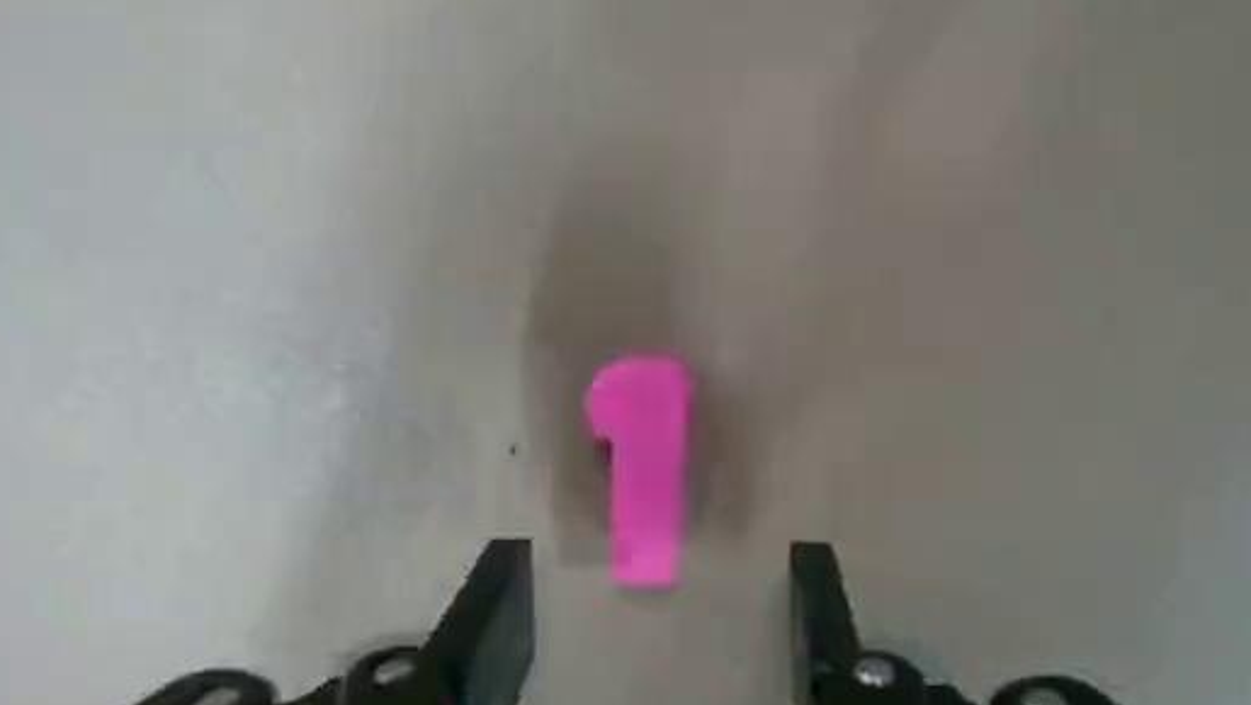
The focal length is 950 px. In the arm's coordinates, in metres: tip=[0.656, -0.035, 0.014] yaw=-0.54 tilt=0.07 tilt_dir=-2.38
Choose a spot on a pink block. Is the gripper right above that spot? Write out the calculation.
Pink block: at (642, 395)
Spot straight below the gripper: (666, 567)
Offset right in the picture ~ -0.005 m
Offset up in the picture ~ 0.031 m
Picture right, in the arm's axes = (cos(yaw), sin(yaw)) = (cos(-0.54), sin(-0.54)) = (0.858, -0.514)
Picture up, in the arm's axes = (-sin(yaw), cos(yaw)) = (0.514, 0.858)
Move = offset right * picture right + offset up * picture up = -0.005 * (0.858, -0.514) + 0.031 * (0.514, 0.858) = (0.012, 0.029) m
Goal = tip + move = (0.656, -0.035) + (0.012, 0.029) = (0.668, -0.006) m
Distance to move = sqrt(0.012**2 + 0.029**2) = 0.031 m
Lined up (within 0.02 m)? 0.031 >= 0.02, so no
